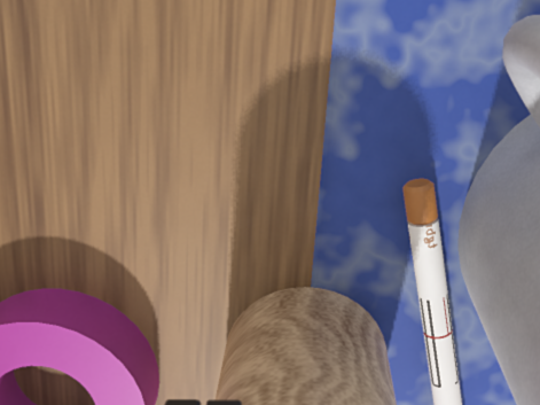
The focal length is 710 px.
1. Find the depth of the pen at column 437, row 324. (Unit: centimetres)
About 20 centimetres
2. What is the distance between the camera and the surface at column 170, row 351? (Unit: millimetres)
About 216 millimetres
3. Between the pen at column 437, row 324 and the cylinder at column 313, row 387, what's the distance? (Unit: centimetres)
About 5 centimetres
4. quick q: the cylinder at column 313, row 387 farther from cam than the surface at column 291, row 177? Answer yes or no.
No
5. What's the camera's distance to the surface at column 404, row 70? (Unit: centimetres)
About 18 centimetres
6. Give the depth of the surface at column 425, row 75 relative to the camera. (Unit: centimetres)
About 18 centimetres
